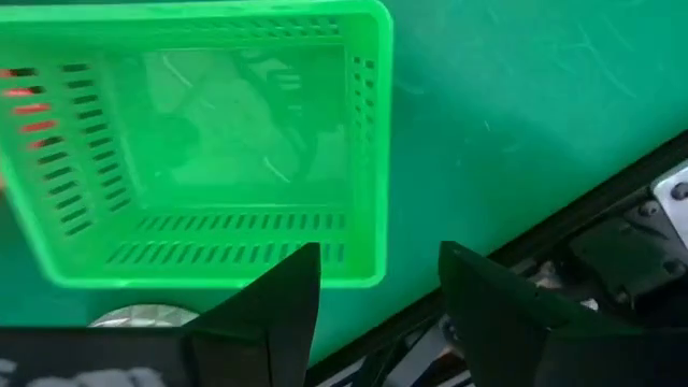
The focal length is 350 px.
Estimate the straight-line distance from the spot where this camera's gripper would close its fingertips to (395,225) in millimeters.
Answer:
96

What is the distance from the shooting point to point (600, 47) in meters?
0.16

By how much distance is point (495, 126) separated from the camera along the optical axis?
177 millimetres

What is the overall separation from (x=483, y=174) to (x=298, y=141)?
0.332 ft

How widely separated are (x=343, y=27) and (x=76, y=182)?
146mm

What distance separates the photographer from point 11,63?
0.14 m

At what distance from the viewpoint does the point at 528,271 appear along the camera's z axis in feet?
0.65

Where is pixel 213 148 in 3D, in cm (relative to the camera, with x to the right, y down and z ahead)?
(-7.0, -2.5, 18.5)

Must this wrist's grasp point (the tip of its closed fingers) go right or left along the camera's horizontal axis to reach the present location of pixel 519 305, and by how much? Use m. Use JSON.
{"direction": "right", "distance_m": 0.022}

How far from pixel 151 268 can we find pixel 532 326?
16.7 cm

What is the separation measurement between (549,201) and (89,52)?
0.25 m

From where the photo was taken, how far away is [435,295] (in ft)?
0.72

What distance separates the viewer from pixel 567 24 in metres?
0.16

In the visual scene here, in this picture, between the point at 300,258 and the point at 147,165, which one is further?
the point at 147,165

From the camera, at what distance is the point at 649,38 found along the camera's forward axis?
0.16 metres

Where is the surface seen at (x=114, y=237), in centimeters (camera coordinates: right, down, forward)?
(-12.3, 2.2, 18.4)

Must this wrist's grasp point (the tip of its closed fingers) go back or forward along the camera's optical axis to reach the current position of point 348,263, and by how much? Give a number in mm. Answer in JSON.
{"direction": "forward", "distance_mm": 56}

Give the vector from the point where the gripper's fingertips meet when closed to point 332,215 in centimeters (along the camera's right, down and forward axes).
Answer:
(-1.7, -0.8, 8.4)

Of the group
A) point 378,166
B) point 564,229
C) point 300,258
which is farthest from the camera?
point 564,229

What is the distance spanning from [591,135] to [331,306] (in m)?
0.18

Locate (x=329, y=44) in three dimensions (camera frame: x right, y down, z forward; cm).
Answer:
(-0.7, -7.1, 16.2)

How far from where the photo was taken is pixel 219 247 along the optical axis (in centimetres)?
17.7

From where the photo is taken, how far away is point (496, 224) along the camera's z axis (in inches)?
7.92

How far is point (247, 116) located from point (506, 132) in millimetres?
133

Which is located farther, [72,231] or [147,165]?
[147,165]

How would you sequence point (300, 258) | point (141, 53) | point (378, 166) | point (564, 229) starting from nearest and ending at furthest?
point (300, 258), point (378, 166), point (141, 53), point (564, 229)

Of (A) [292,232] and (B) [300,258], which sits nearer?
(B) [300,258]
